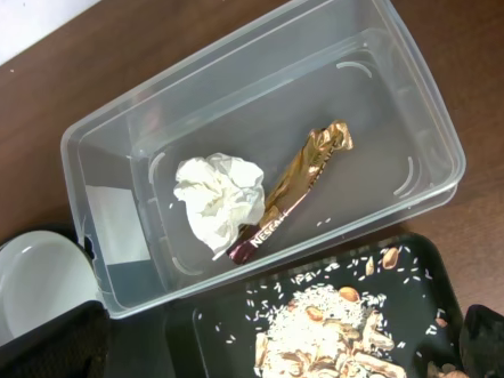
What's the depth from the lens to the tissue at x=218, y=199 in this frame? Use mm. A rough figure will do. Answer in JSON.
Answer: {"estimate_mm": 353}
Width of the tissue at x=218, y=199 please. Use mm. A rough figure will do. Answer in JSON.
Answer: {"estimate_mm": 85}
